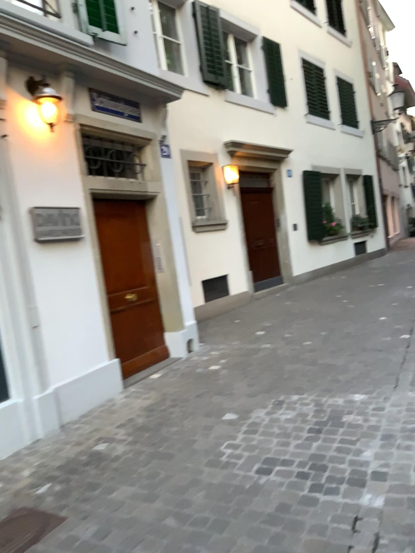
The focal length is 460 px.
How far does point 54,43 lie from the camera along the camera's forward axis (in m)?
3.69

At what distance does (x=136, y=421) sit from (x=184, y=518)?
1.36 metres

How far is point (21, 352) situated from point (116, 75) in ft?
8.71

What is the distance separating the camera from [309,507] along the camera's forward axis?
2.24 m

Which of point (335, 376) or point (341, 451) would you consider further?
point (335, 376)

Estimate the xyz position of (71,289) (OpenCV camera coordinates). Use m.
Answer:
(-1.17, 0.16, 4.00)

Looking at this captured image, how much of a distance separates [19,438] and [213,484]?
1669 millimetres

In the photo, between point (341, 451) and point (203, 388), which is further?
point (203, 388)

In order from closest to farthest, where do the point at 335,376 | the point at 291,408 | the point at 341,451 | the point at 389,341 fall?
the point at 341,451 < the point at 291,408 < the point at 335,376 < the point at 389,341

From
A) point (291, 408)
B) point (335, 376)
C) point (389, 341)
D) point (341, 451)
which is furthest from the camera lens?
point (389, 341)

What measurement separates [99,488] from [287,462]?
1095mm

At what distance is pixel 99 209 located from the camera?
4703 mm

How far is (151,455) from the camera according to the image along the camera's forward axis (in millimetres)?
2971

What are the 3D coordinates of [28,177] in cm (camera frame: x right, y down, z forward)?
(-141, -74, 366)

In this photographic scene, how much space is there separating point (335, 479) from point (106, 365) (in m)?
2.44

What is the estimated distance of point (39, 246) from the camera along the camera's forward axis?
3684 mm

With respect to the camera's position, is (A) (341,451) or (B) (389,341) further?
(B) (389,341)

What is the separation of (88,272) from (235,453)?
7.08 ft

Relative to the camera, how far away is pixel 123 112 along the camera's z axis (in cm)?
476

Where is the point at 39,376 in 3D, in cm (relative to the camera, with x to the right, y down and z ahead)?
(-131, 82, 361)

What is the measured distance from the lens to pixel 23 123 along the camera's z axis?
12.0 feet

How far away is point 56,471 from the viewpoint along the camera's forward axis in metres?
2.94

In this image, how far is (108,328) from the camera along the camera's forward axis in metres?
4.53
